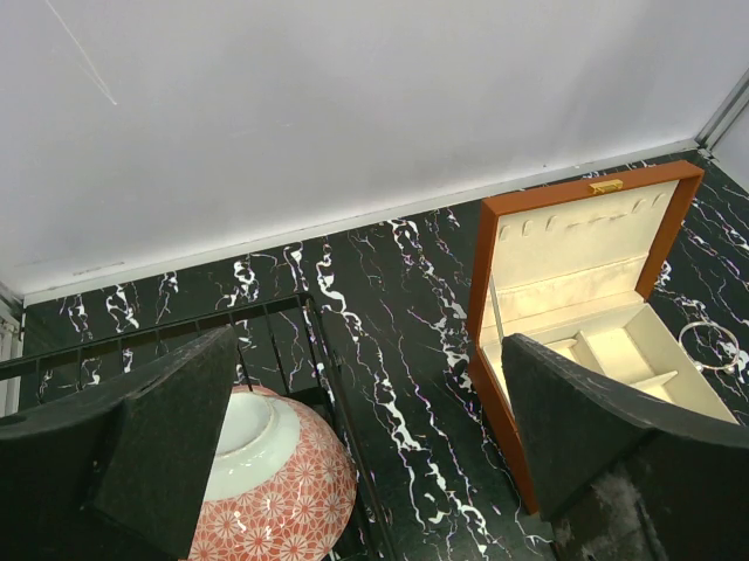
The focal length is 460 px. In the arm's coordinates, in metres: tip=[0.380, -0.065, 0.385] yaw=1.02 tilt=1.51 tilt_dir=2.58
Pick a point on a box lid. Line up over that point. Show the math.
Box lid: at (583, 240)
Going straight down, the gripper lands at: (358, 531)
Offset right in the picture ≈ 0.228 m
Offset up in the picture ≈ 0.252 m
Picture right, in the arm's axes = (cos(yaw), sin(yaw)) = (cos(1.02), sin(1.02)) = (0.523, 0.852)
Picture up, in the arm's axes = (-sin(yaw), cos(yaw)) = (-0.852, 0.523)
Move = offset right × picture right + offset up × picture up = 0.228 × (0.523, 0.852) + 0.252 × (-0.852, 0.523) = (-0.095, 0.326) m
Goal = tip + move = (0.380, -0.065) + (-0.095, 0.326) = (0.285, 0.261) m
Distance to move = √((-0.095)² + 0.326²) = 0.340 m
Lined up to begin with (within 0.02 m)? 0.340 ≥ 0.02, so no
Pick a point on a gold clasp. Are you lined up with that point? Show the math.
Gold clasp: at (612, 186)
Going straight down, the gripper lands at: (358, 531)
Offset right in the picture ≈ 0.225 m
Offset up in the picture ≈ 0.251 m
Picture right, in the arm's axes = (cos(yaw), sin(yaw)) = (cos(1.02), sin(1.02)) = (0.523, 0.852)
Picture up, in the arm's axes = (-sin(yaw), cos(yaw)) = (-0.852, 0.523)
Move = offset right × picture right + offset up × picture up = 0.225 × (0.523, 0.852) + 0.251 × (-0.852, 0.523) = (-0.096, 0.323) m
Goal = tip + move = (0.380, -0.065) + (-0.096, 0.323) = (0.284, 0.258) m
Distance to move = √((-0.096)² + 0.323²) = 0.337 m
Lined up (within 0.02 m)? 0.337 ≥ 0.02, so no
